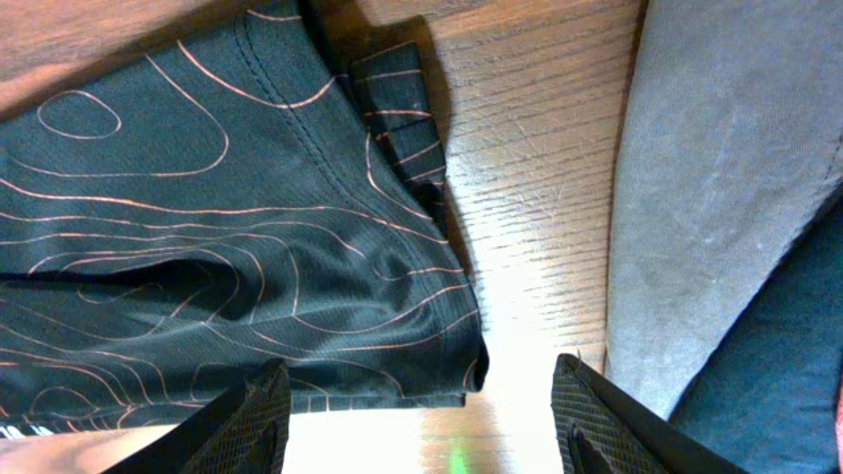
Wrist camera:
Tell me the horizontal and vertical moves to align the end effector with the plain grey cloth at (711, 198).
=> Shift it 9.4 centimetres right and 2.6 centimetres up.
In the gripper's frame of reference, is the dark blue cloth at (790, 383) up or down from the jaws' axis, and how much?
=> Move the gripper 3.9 centimetres down.
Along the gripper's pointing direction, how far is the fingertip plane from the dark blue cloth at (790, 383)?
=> 4.4 centimetres from the fingertips.
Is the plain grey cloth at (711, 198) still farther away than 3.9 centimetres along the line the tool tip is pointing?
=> yes
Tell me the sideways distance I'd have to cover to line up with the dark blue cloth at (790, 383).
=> 13.2 centimetres right, approximately.
